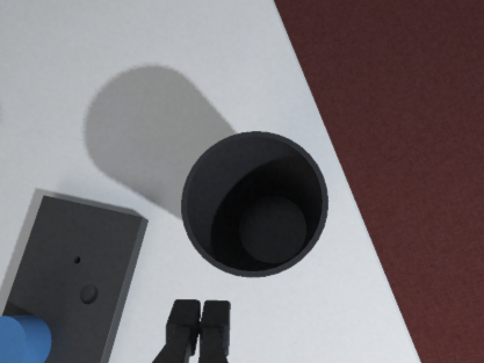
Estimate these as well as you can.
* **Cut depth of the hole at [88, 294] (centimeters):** 0.4
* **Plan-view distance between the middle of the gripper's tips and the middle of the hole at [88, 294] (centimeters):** 12.0
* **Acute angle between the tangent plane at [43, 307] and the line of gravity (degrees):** 90
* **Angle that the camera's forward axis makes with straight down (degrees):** 17
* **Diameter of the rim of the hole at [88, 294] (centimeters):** 1.3
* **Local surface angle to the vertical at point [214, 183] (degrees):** 7
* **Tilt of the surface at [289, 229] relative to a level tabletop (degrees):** 0
